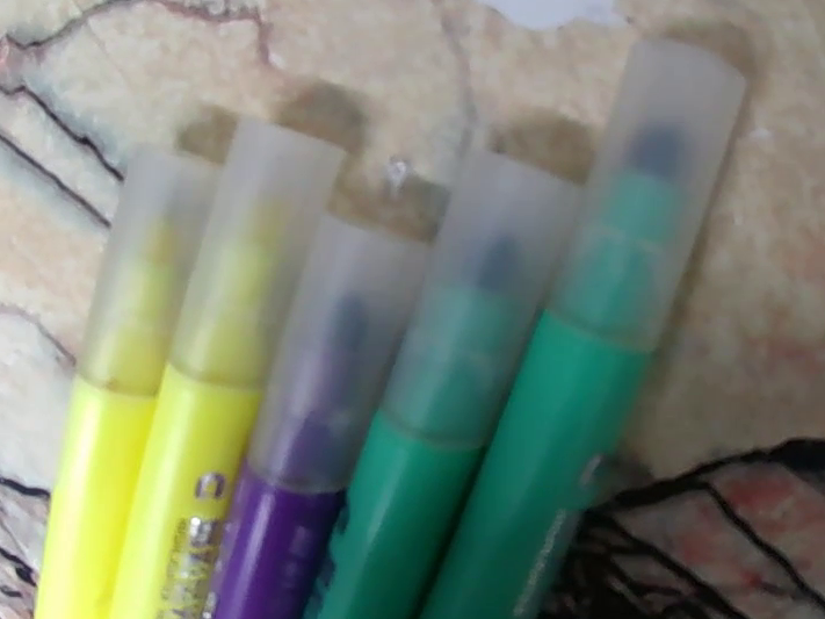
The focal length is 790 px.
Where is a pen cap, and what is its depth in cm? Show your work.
Pixel: (674, 110)
Edges: (592, 173), (705, 211)
Apparent size = sqrt((705 - 592)**2 + (211 - 173)**2) = 119 px
Actual size ~ 1.5 cm
Depth = focal length * actual size / apparent size = 790 * 1.5 / 119 = 10.0 cm
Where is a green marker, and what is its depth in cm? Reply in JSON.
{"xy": [566, 411], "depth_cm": 9.1}
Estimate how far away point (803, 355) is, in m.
0.095
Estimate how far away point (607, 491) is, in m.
0.102
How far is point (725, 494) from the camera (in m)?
0.098
